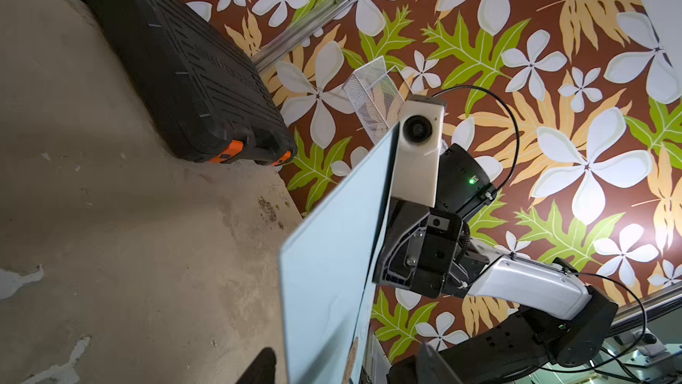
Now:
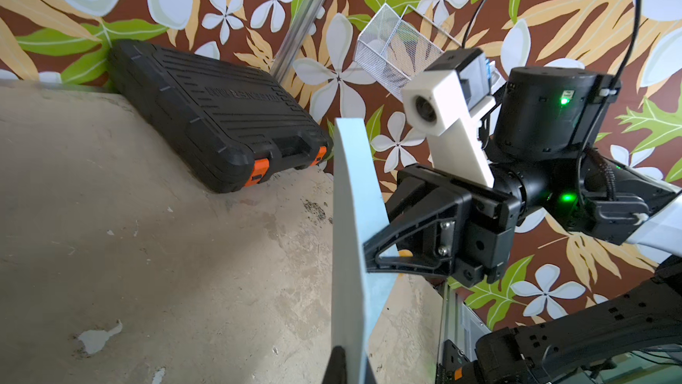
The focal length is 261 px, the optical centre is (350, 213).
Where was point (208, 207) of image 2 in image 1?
[165, 168]
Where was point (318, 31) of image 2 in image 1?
[311, 46]
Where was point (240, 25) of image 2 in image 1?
[243, 3]
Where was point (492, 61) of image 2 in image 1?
[444, 139]
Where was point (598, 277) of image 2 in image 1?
[478, 330]
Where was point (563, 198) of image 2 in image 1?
moved
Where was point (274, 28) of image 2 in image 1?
[272, 23]
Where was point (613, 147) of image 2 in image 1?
[508, 233]
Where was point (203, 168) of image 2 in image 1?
[174, 125]
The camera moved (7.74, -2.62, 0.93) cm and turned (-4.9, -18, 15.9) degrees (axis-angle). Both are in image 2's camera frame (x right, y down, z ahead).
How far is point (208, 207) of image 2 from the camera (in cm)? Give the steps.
Match in image 1: (165, 168)
Lens distortion: small
Corrected for the turn = (165, 168) rotated by (4.9, 18, -15.9) degrees = (260, 188)
Shift in x = 260 - 208 = 52 px
Pixels from centre = 260 - 350 = -90 px
Depth = (focal length * move right - pixels from centre * move ahead) / shift = (261 * 7.74 - (-90) * 0.93) / 52 = (2020.14 - (-83.7)) / 52 = 2103.84 / 52 = 40.5 cm
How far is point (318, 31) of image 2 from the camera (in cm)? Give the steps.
Match in image 1: (311, 46)
Lens distortion: small, but non-square pixels can throw off triangulation
Estimated depth ≈ 70.0 cm
